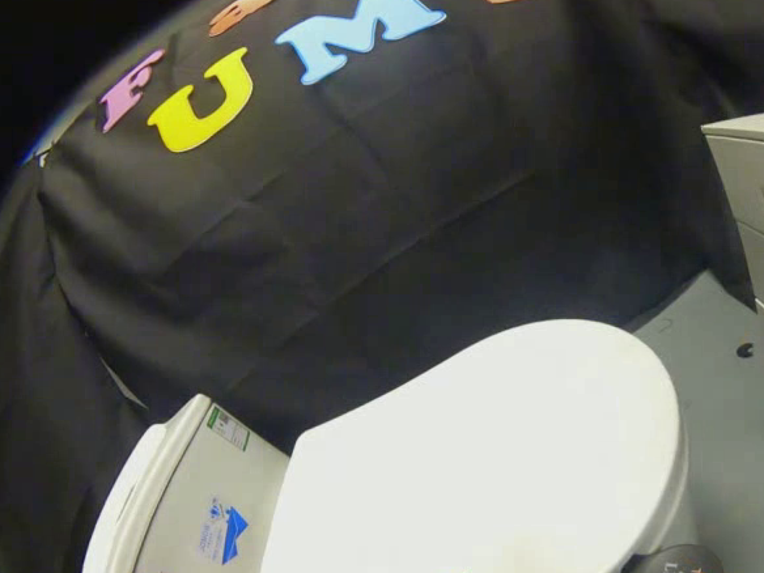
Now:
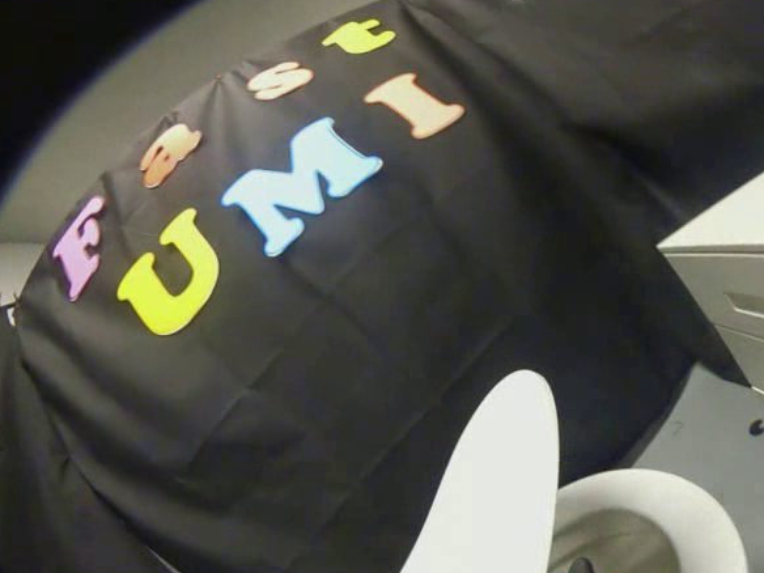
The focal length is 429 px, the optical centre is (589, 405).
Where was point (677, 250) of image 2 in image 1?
[723, 133]
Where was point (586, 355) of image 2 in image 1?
[600, 222]
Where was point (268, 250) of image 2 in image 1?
[305, 79]
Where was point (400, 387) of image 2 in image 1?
[396, 222]
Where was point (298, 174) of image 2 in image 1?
[359, 20]
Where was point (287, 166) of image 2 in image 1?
[350, 14]
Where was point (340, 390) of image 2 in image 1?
[334, 216]
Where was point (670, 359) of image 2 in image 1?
[680, 259]
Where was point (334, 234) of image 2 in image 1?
[375, 70]
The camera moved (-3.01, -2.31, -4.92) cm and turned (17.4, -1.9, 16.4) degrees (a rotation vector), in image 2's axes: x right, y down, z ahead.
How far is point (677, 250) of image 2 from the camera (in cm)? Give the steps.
In image 1: (723, 133)
Lens distortion: too large to triangulate
Depth ≈ 41.9 cm
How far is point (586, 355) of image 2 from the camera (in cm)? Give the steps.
In image 1: (600, 222)
Lens distortion: too large to triangulate
Depth ≈ 116.0 cm
